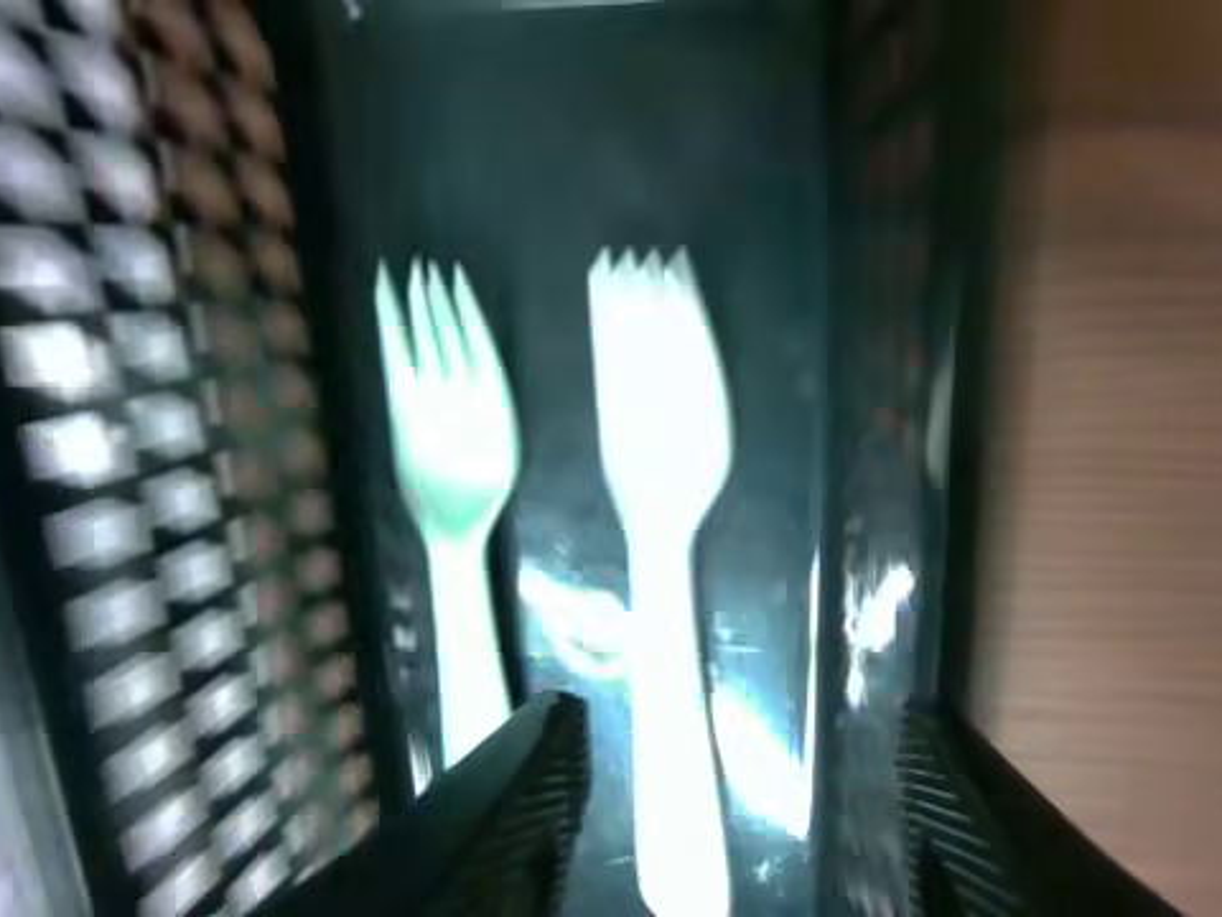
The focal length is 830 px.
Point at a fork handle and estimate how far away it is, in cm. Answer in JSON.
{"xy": [681, 862], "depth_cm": 21.4}
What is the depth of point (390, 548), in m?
0.20
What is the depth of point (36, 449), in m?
0.14
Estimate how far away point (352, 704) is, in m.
0.20
